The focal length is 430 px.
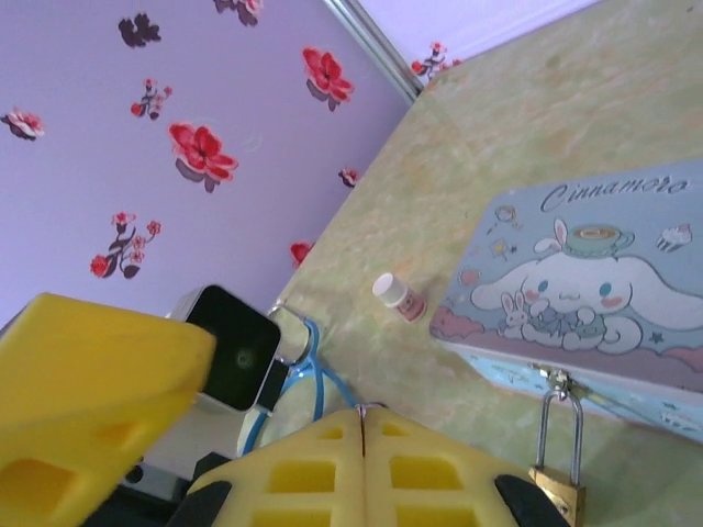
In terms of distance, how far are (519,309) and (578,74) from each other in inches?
14.68

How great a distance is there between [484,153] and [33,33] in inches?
24.30

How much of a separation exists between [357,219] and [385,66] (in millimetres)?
371

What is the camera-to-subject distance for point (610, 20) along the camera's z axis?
0.502 m

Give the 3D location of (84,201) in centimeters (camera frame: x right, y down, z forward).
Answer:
(-39.0, -9.1, 61.1)

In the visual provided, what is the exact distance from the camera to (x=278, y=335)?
187 millimetres

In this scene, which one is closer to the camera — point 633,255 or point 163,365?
point 163,365

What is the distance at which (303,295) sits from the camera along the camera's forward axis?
630 millimetres

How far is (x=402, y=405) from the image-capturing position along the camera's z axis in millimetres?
368

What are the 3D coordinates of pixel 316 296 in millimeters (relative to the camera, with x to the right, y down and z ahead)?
(-53, 46, 599)

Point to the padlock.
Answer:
[555, 490]

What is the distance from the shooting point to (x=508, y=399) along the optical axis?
0.303 m

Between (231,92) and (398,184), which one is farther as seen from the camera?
(231,92)

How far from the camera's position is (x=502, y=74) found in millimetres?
613

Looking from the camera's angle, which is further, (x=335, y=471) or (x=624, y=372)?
(x=624, y=372)

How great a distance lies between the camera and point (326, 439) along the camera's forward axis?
0.077m

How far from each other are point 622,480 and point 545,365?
79 mm

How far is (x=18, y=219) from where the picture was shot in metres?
0.574
